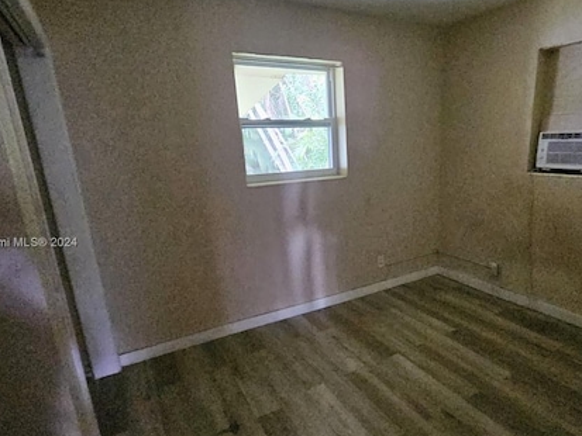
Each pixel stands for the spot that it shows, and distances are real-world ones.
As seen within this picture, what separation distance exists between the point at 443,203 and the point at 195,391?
2735 mm

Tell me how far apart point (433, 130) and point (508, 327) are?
1.92 m

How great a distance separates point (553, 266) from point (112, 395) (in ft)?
10.2

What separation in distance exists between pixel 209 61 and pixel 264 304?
1.75 metres

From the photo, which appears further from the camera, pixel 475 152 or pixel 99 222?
pixel 475 152

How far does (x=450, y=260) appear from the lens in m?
3.38

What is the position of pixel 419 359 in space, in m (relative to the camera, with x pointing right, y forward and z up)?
(0.84, 2.12, -0.92)

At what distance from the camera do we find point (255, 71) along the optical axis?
8.95 ft

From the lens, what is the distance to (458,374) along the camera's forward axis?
1.91 m

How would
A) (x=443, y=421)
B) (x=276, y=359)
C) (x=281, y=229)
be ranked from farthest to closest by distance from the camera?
(x=281, y=229)
(x=276, y=359)
(x=443, y=421)

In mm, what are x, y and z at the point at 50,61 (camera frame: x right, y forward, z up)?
(-1166, 2059, 770)

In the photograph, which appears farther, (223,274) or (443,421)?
(223,274)

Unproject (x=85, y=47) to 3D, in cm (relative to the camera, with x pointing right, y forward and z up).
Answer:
(-108, 222, 92)

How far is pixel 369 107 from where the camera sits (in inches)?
117

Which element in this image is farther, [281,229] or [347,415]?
[281,229]

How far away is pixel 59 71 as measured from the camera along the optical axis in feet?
7.20

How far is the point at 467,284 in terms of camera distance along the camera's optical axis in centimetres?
317

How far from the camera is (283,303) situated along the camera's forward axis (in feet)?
9.51

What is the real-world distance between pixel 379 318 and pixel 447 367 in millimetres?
775

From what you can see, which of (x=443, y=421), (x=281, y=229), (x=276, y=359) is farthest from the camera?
(x=281, y=229)

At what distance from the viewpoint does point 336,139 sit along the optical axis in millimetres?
2990

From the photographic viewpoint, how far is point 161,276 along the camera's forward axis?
2.51m

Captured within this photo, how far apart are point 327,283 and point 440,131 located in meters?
1.84
